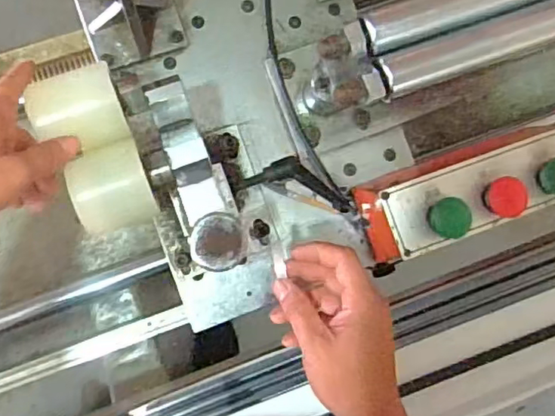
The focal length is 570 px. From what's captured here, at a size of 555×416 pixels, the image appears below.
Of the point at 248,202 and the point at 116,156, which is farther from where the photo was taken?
the point at 248,202

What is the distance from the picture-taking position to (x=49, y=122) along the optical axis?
0.444m

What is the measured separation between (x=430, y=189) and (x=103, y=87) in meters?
0.322

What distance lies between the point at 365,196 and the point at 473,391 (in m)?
0.429

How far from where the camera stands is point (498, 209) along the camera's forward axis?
56.6 centimetres

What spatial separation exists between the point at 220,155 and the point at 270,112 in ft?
0.246

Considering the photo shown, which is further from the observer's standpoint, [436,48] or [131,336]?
[131,336]

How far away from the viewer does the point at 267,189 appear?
631 mm

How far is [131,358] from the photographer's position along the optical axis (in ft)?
2.461

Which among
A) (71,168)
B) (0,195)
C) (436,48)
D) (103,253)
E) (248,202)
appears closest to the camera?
(0,195)

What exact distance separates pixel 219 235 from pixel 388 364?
0.166m

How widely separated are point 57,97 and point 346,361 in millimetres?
308

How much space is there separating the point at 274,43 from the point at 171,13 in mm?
119

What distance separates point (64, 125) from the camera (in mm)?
448

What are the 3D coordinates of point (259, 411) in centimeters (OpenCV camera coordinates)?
(-2.2, 22.1, 64.4)

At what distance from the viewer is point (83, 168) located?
0.451m

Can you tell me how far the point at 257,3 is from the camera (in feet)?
2.090

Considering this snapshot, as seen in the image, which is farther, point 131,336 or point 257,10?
point 131,336

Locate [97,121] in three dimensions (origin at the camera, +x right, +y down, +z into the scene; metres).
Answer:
(-0.146, -0.071, 0.453)

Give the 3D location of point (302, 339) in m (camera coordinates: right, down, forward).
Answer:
(0.018, 0.101, 0.455)

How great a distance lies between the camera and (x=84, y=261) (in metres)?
0.697

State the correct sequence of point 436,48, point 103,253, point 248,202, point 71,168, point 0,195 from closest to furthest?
1. point 0,195
2. point 71,168
3. point 436,48
4. point 248,202
5. point 103,253

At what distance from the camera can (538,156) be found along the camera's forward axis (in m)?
0.593
